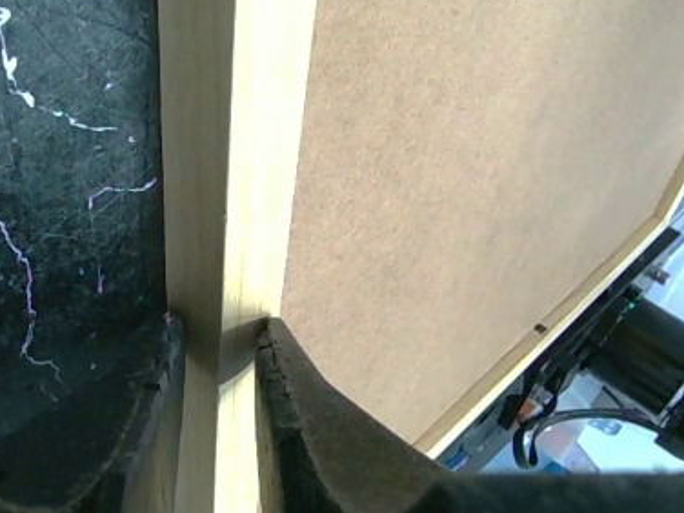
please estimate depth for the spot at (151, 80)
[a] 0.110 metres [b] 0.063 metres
[a]
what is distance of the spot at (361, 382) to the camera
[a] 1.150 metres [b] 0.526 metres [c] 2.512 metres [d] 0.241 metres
[d]
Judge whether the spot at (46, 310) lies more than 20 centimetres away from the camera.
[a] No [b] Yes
[a]
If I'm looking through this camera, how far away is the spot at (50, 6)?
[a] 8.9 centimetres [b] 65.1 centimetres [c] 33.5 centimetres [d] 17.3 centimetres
[a]
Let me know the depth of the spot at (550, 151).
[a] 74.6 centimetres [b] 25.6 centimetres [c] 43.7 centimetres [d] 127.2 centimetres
[b]
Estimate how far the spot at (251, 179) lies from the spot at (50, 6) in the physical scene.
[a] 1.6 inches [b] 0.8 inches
[a]
